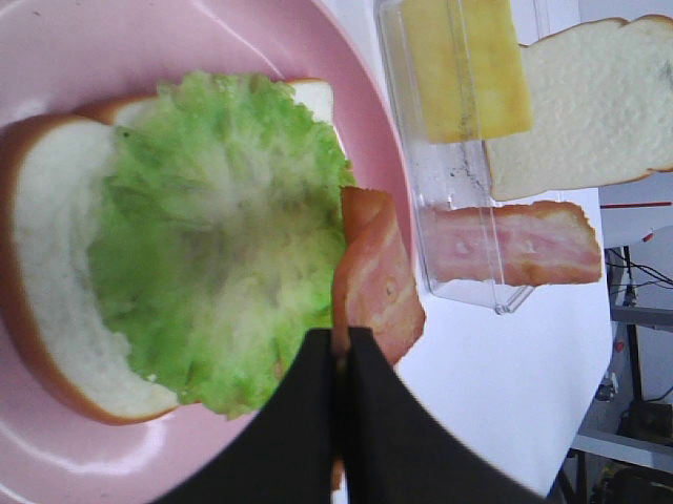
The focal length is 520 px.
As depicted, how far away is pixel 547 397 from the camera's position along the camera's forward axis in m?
0.483

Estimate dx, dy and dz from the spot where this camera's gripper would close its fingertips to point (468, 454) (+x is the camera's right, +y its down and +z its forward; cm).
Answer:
(1.8, -0.2, -5.1)

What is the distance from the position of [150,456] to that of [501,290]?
19.4 cm

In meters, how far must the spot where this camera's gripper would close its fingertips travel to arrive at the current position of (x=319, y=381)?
0.030

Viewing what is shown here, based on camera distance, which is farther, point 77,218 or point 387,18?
point 387,18

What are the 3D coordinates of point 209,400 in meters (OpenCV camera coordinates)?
(-0.040, 0.056, 0.169)

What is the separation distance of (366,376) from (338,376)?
10 millimetres

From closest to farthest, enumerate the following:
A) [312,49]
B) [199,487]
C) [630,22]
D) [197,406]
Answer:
[199,487] < [197,406] < [312,49] < [630,22]

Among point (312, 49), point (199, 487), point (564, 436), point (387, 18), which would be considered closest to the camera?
point (199, 487)

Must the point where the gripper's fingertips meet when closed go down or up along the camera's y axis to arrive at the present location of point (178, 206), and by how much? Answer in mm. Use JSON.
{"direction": "up", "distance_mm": 39}

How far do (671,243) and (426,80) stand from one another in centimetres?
303.8

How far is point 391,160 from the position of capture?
0.792ft

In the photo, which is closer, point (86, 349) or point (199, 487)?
point (199, 487)

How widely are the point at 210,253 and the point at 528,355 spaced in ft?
1.198

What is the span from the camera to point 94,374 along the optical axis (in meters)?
0.145

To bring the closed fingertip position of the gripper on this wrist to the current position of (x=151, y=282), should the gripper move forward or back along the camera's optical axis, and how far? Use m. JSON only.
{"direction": "forward", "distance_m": 0.031}

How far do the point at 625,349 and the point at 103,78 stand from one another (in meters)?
3.746

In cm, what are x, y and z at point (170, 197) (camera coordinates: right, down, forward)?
(-4.9, -0.9, 15.7)

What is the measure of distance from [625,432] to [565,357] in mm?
3384

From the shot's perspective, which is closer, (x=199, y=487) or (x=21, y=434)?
(x=199, y=487)

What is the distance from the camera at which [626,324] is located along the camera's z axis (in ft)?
10.746

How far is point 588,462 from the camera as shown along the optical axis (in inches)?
99.72

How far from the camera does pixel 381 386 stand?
9.0 centimetres

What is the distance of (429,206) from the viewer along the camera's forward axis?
0.305 m

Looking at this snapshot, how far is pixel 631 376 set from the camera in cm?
339.6

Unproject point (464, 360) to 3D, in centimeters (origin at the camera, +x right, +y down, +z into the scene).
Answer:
(9.0, 9.1, 36.1)

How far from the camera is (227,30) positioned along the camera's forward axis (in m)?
0.196
